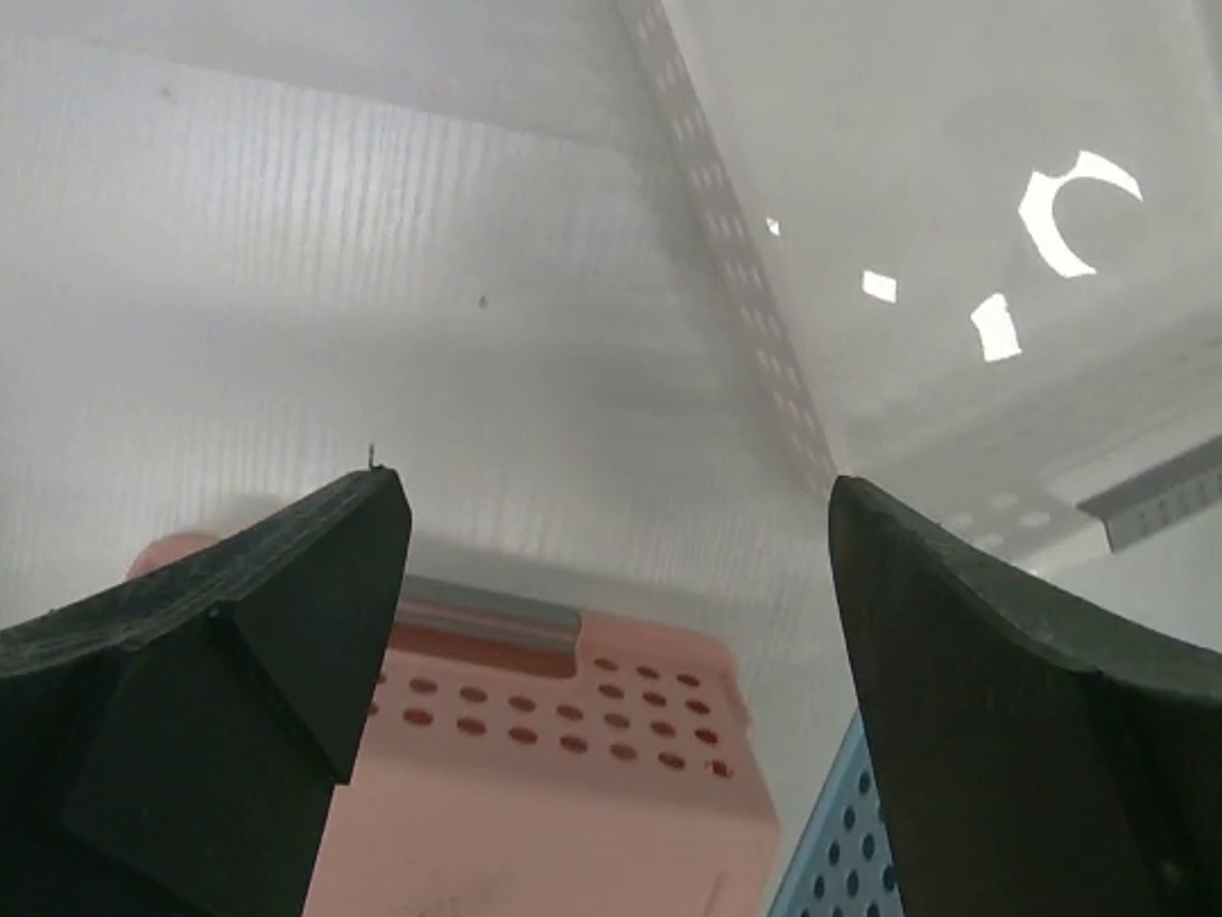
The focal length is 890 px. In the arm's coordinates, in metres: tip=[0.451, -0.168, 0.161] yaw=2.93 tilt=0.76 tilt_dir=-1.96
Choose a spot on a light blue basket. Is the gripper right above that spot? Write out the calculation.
Light blue basket: pixel (838, 884)
Spot straight below the gripper: (557, 377)
Offset right in the picture ≈ 0.106 m
Offset up in the picture ≈ -0.199 m
Picture right, in the arm's axes = (cos(yaw), sin(yaw)) = (cos(2.93), sin(2.93)) = (-0.978, 0.210)
Picture up, in the arm's axes = (-sin(yaw), cos(yaw)) = (-0.210, -0.978)
Move = offset right * picture right + offset up * picture up = 0.106 * (-0.978, 0.210) + (-0.199) * (-0.210, -0.978) = (-0.062, 0.217) m
Goal = tip + move = (0.451, -0.168) + (-0.062, 0.217) = (0.389, 0.049) m
Distance to move = sqrt((-0.062)^2 + 0.217^2) = 0.226 m
Lined up (within 0.02 m)? 0.226 >= 0.02, so no
